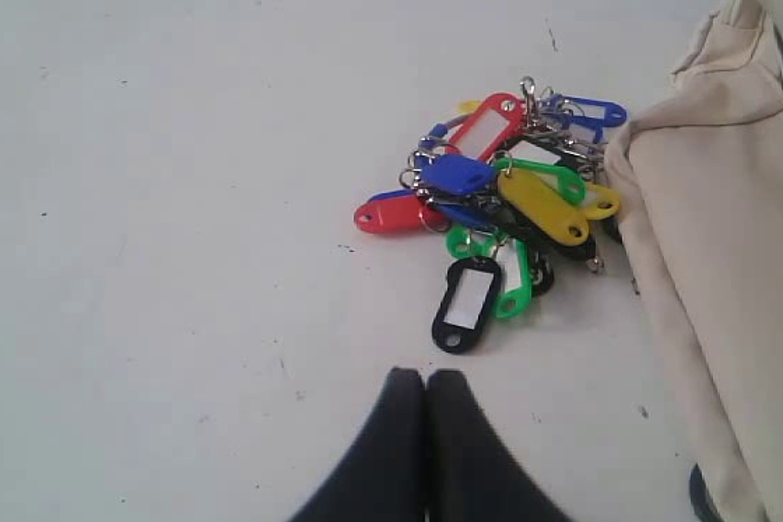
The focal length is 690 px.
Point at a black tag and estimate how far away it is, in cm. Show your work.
Location: (471, 277)
Edges: (444, 298), (491, 311)
Size in the image = sqrt((491 - 444)^2 + (311 - 298)^2) = 49 px
Physical size ≈ 2.0 cm
Depth = focal length * physical size / size in the image = 690 * 2.0 / 49 = 28.2 cm
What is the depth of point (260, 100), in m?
0.40
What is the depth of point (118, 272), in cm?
29.9
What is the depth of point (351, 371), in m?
0.26
